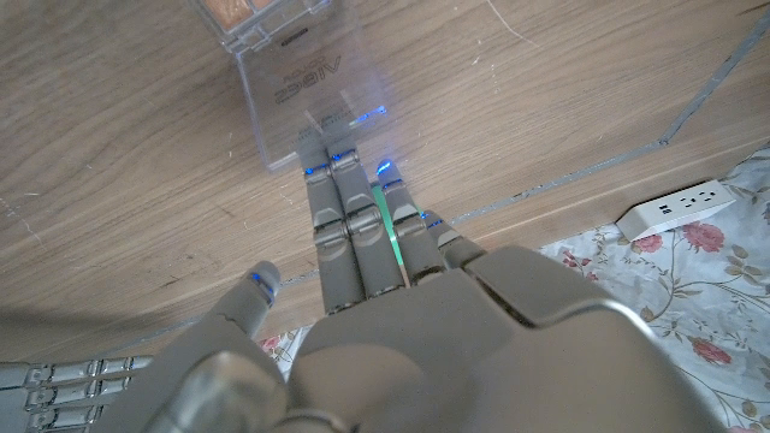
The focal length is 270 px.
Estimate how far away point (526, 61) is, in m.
0.202
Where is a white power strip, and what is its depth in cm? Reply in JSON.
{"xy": [693, 203], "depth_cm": 47.9}
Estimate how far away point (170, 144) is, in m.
0.192
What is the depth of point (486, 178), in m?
0.319
